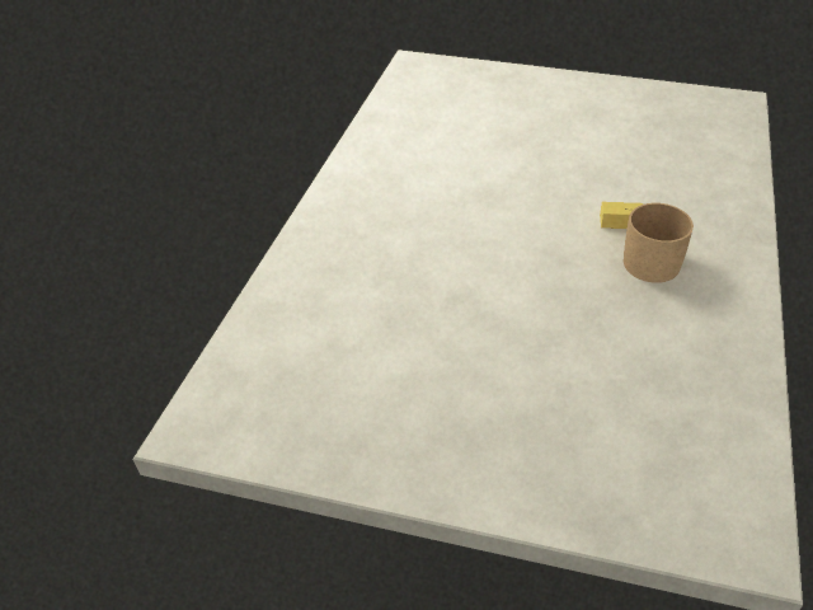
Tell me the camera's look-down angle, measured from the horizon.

44°

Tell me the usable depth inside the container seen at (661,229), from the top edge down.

5.7 cm

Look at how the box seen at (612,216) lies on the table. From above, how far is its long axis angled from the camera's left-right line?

6°

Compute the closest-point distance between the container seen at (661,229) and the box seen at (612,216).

2.9 cm

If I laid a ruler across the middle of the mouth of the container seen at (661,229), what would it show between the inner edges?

6.7 cm

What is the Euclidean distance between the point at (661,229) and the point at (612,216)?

6.3 cm

